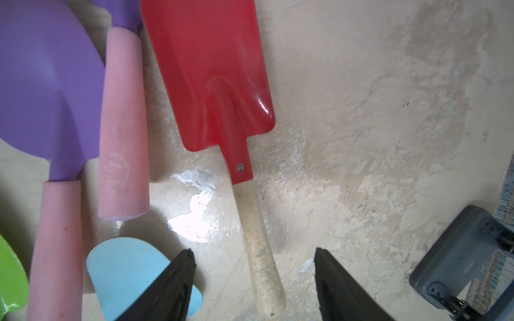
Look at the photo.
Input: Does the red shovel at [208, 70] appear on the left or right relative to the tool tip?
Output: Left for the red shovel at [208, 70].
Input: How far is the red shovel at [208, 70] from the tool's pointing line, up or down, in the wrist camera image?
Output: Just 8 centimeters up.
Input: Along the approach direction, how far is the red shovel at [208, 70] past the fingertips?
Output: I'd say 7 centimeters.
